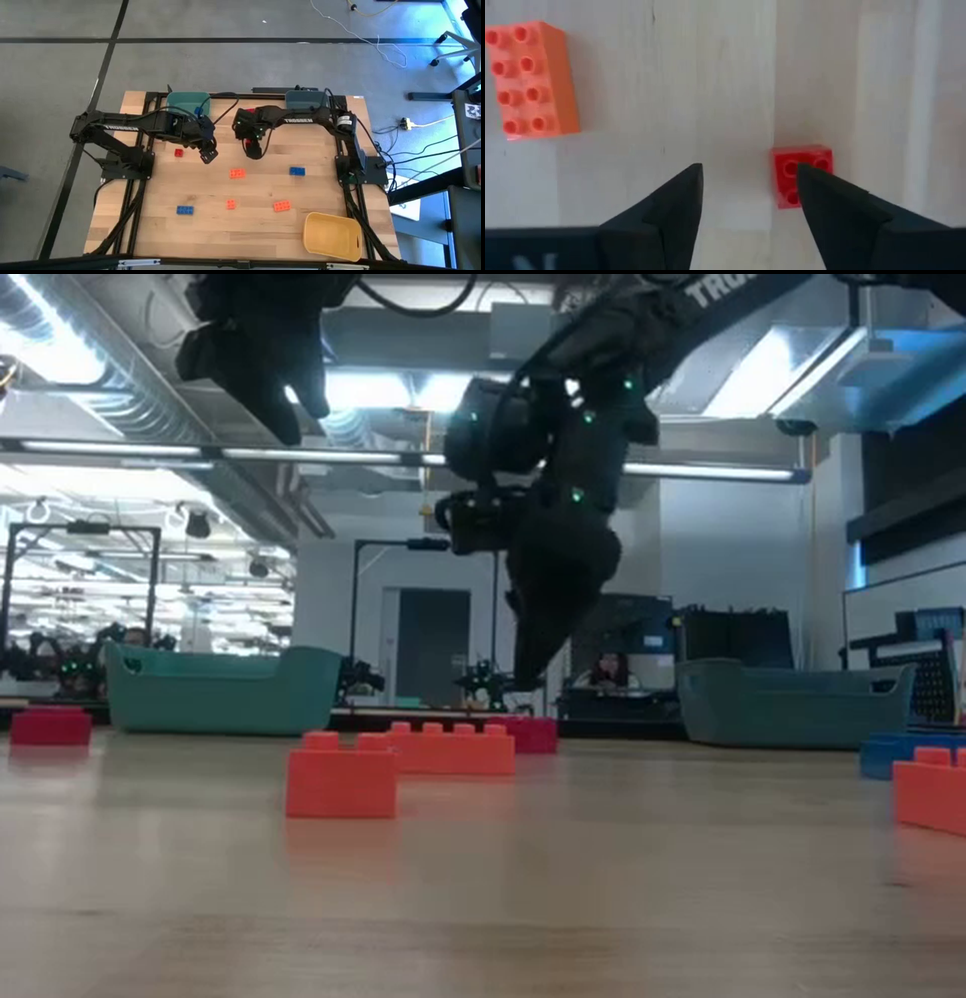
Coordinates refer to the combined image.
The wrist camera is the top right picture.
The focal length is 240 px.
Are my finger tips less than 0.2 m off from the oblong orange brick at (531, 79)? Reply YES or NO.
YES
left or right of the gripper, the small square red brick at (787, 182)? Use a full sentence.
Relative to the gripper, the small square red brick at (787, 182) is on the right.
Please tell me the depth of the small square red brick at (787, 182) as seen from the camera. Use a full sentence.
Along the camera's viewing axis, the small square red brick at (787, 182) is 0.127 m out.
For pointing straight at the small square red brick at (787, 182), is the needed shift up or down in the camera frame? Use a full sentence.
In the camera picture, the jaws need to travel toward the small square red brick at (787, 182) by going down.
